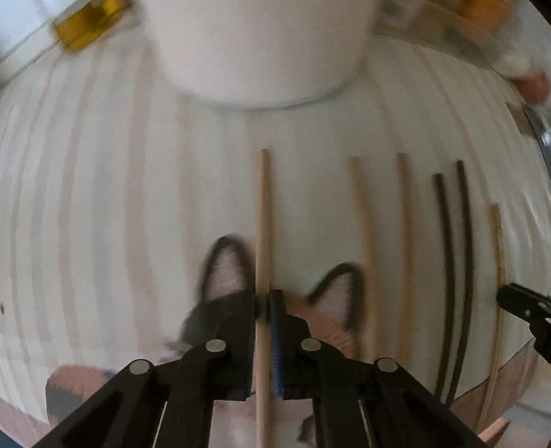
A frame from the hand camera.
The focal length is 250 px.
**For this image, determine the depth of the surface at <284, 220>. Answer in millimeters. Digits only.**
140

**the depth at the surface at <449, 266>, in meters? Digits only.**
0.142

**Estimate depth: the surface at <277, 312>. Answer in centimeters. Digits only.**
9.9

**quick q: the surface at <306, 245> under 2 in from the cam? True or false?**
False.

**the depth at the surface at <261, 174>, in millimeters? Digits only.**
143

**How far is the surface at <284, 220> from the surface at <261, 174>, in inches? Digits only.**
1.2

